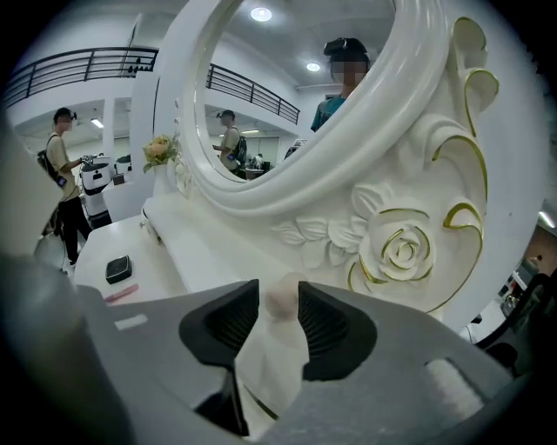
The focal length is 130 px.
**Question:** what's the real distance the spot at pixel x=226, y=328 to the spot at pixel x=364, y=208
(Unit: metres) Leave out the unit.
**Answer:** 0.134

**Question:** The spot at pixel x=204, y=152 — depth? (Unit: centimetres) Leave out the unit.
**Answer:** 27.4

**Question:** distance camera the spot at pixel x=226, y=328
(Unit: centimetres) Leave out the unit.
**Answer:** 6.4

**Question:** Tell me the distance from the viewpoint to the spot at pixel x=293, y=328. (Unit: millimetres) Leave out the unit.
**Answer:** 109

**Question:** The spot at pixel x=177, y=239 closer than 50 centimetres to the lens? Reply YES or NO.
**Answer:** YES

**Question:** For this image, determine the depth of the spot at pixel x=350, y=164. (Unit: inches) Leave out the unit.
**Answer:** 3.6

